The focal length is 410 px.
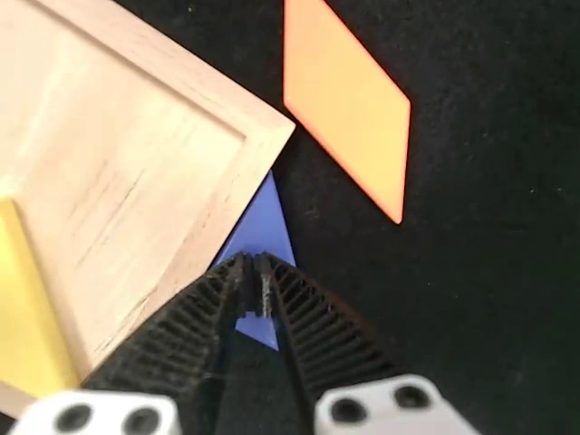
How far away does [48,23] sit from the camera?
0.369 feet

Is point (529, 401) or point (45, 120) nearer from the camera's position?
point (45, 120)

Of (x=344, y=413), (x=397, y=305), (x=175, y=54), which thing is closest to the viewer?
(x=344, y=413)

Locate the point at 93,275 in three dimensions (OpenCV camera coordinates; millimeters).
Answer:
(-60, 20, 129)

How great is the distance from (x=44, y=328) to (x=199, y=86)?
0.291 ft

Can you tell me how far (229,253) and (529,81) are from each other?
105mm

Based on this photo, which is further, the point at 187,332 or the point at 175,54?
the point at 175,54

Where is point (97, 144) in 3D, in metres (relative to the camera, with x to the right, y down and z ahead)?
(-0.055, -0.020, 0.121)

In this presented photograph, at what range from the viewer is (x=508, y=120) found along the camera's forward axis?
126 millimetres

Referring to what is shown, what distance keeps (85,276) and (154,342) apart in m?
0.050

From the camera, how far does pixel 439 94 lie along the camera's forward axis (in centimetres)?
12.3

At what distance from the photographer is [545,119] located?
0.126 metres

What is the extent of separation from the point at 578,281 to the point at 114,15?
166 millimetres

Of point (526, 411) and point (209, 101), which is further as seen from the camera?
point (526, 411)

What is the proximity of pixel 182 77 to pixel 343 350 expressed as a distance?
0.278 feet

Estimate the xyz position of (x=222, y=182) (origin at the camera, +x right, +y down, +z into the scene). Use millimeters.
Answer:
(-19, -9, 126)

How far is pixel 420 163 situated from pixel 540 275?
5.7cm

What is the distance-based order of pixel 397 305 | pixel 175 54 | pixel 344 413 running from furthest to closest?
pixel 397 305 → pixel 175 54 → pixel 344 413

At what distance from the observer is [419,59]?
0.121m

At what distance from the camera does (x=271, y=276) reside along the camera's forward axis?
0.119 m

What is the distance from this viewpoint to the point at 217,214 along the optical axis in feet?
0.419

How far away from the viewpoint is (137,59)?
11.5 cm

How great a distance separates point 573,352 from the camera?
0.476 feet
